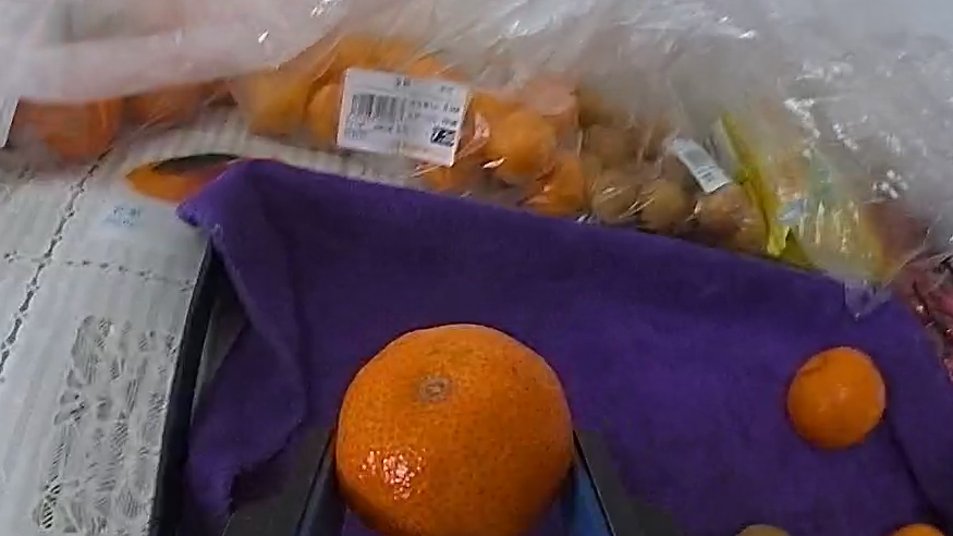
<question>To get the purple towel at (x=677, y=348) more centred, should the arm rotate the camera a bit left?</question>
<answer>no</answer>
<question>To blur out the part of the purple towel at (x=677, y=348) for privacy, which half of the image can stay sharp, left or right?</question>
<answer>left</answer>
